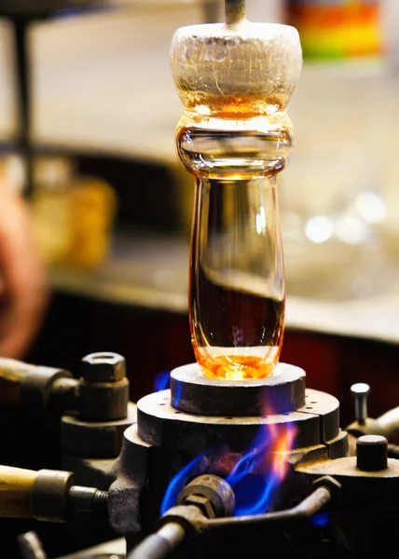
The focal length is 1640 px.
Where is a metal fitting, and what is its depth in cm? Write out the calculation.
Pixel: (103, 388)
Edge pixels: (102, 420), (104, 352)
Size in pixels = sqrt((104 - 102)**2 + (420 - 352)**2) = 68 px
Actual size ~ 5.0 cm
Depth = focal length * actual size / size in pixels = 1640 * 5.0 / 68 = 120.6 cm
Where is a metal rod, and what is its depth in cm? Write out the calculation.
Pixel: (279, 515)
Edge pixels: (209, 528), (330, 499)
Size in pixels = sqrt((330 - 209)**2 + (528 - 499)**2) = 124 px
Actual size ~ 7.6 cm
Depth = focal length * actual size / size in pixels = 1640 * 7.6 / 124 = 100.5 cm
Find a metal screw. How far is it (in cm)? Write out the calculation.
Pixel: (360, 401)
Edge pixels: (360, 382), (361, 424)
Size in pixels = sqrt((361 - 360)**2 + (424 - 382)**2) = 42 px
Actual size ~ 3.1 cm
Depth = focal length * actual size / size in pixels = 1640 * 3.1 / 42 = 121.0 cm
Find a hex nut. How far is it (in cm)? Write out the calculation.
Pixel: (103, 367)
Edge pixels: (80, 368), (125, 366)
Size in pixels = sqrt((125 - 80)**2 + (368 - 366)**2) = 45 px
Actual size ~ 3.3 cm
Depth = focal length * actual size / size in pixels = 1640 * 3.3 / 45 = 120.3 cm
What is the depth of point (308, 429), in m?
1.058
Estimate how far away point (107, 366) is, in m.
1.199
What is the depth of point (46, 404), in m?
1.214
